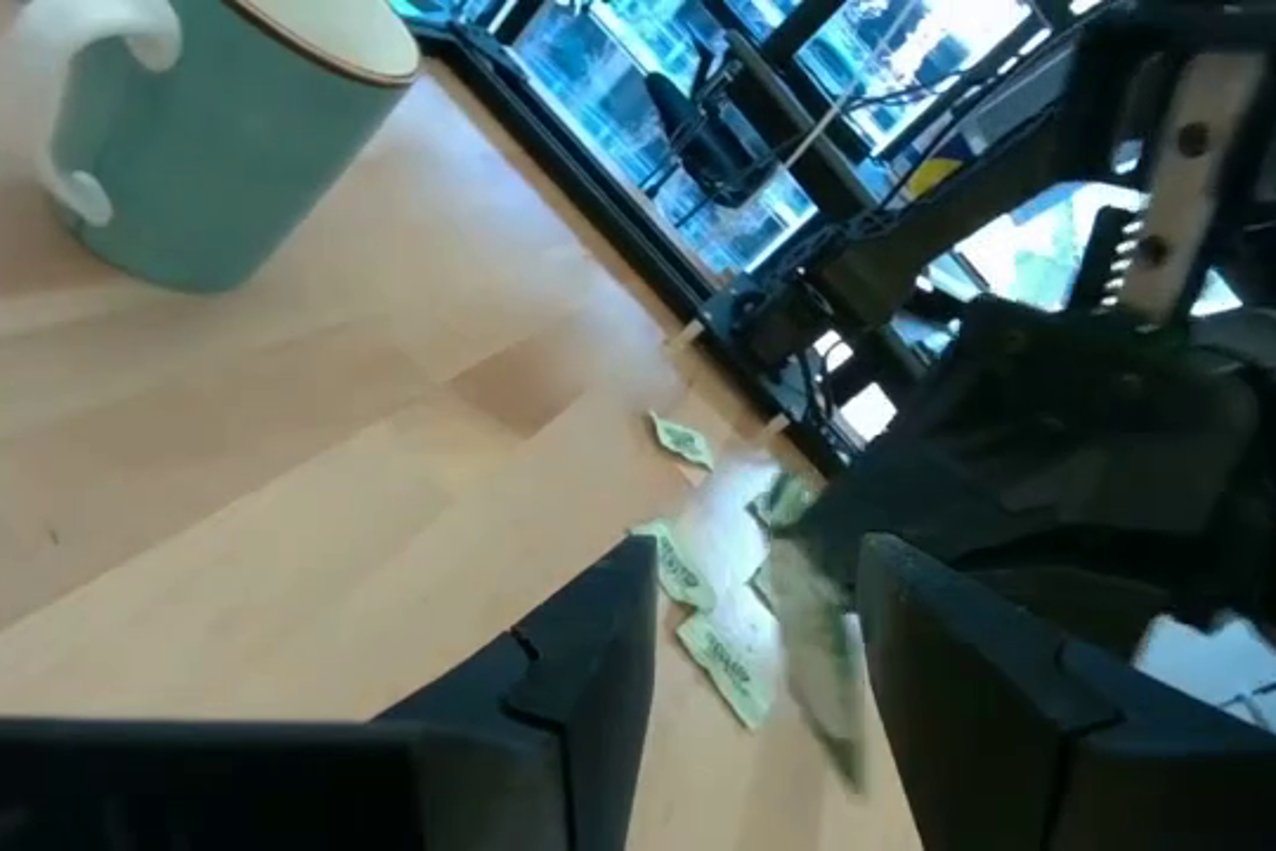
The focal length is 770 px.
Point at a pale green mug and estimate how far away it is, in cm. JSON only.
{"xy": [211, 133], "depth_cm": 24.4}
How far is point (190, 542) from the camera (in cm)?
23.6
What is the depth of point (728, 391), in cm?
64.1
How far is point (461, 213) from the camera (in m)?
0.496
